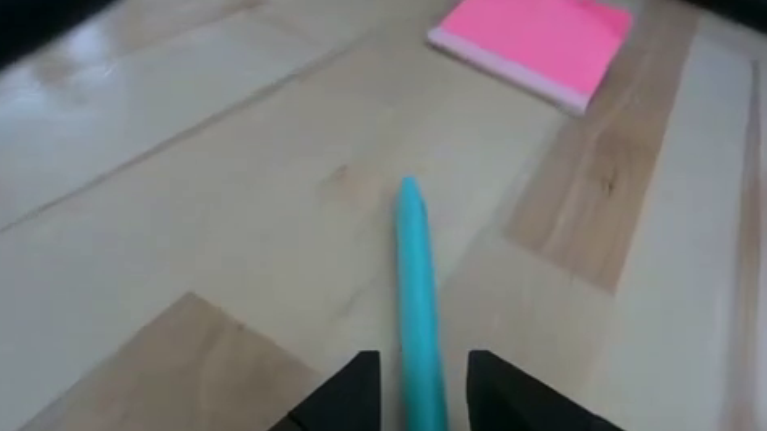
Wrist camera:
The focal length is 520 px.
Calculate the gripper-frame translation, excluding approach, that aligns the gripper with the teal pen at (425, 396). [centimeters] You'd go 0.0 centimetres to the left and 0.6 centimetres down.
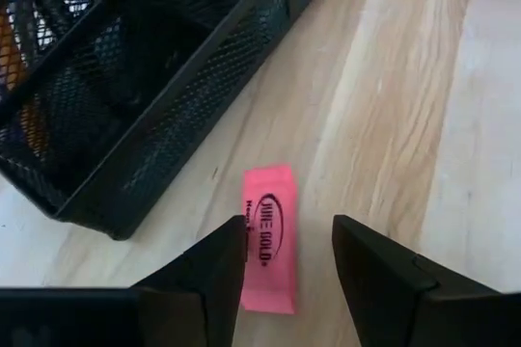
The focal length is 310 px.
Calculate the gripper-frame translation, excluding approach, that aligns the gripper with the small pink eraser at (270, 236). [centimeters] You'd go 0.7 centimetres to the left and 0.2 centimetres down.
